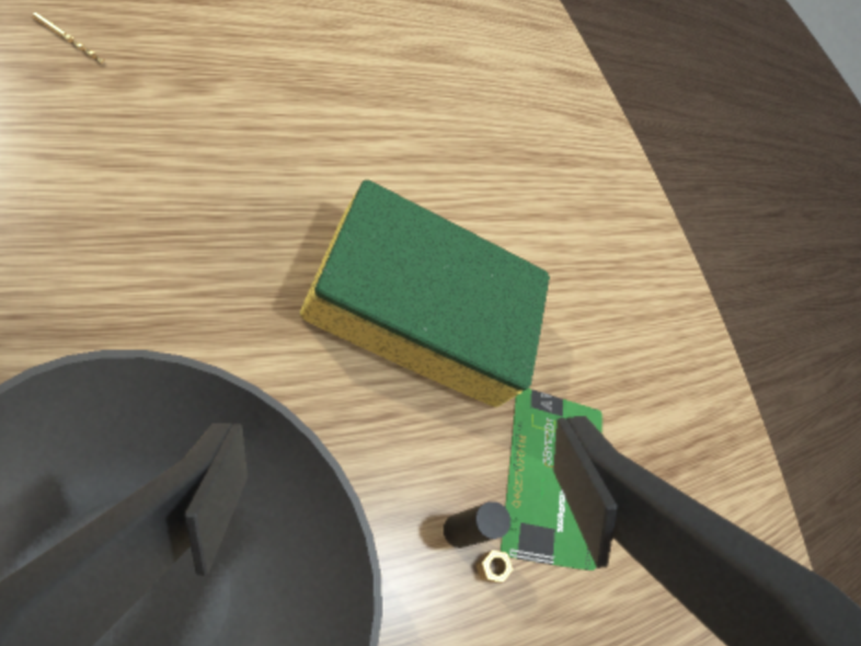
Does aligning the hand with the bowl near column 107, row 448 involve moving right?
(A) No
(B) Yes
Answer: A
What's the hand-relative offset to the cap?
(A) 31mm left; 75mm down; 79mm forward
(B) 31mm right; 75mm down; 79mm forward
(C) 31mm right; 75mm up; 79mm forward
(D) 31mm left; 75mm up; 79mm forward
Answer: B
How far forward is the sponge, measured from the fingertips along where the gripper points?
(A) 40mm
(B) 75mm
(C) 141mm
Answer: C
